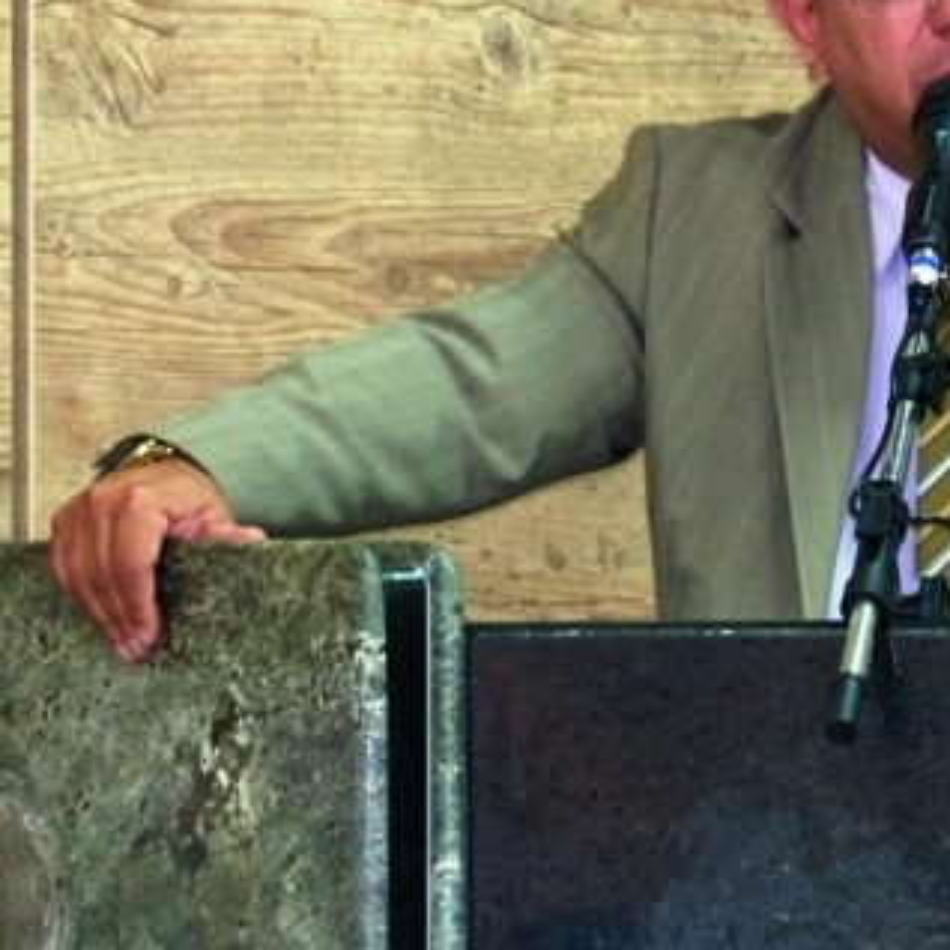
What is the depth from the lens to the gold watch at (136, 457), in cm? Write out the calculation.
Opposite edges: (94, 473), (187, 454)
True size across the line of sight ≈ 5.5 cm
Apparent size = sqrt((187 - 94)^2 + (473 - 454)^2) = 95 px
Focal length ≈ 19900 px
Depth = focal length * true size / apparent size = 19900 * 5.5 / 95 = 1152.1 cm
